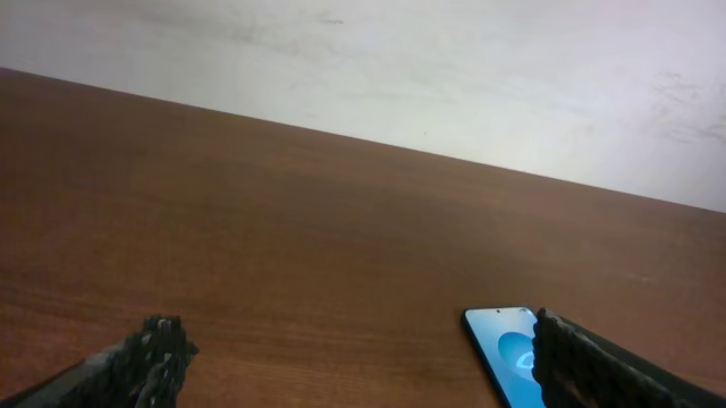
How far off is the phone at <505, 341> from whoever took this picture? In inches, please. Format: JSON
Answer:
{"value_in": 12.3}
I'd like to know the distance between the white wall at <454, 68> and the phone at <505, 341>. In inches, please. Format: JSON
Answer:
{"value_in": 16.1}
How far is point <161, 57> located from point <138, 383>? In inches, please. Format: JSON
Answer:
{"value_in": 23.9}
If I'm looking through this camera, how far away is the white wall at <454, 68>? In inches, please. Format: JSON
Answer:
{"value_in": 22.1}
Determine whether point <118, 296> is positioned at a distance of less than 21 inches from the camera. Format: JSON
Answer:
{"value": true}
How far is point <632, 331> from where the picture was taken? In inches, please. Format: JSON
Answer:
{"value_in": 14.5}
